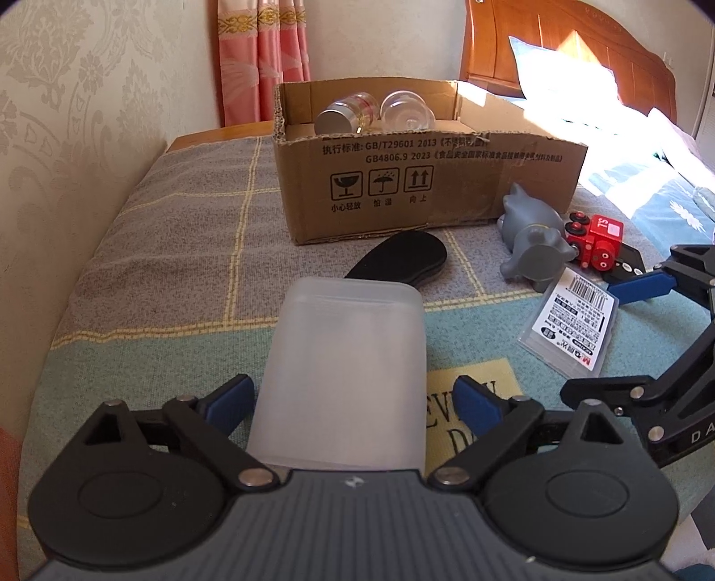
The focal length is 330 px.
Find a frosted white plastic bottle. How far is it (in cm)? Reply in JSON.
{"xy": [344, 376], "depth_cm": 11.7}
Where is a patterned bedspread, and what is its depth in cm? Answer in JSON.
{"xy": [157, 250], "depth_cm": 21.6}
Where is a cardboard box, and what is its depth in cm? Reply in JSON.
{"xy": [429, 188], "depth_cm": 21.5}
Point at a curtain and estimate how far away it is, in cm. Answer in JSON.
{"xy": [264, 58], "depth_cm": 66.2}
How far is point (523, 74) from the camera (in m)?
1.015
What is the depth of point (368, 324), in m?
0.130
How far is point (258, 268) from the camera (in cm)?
21.2
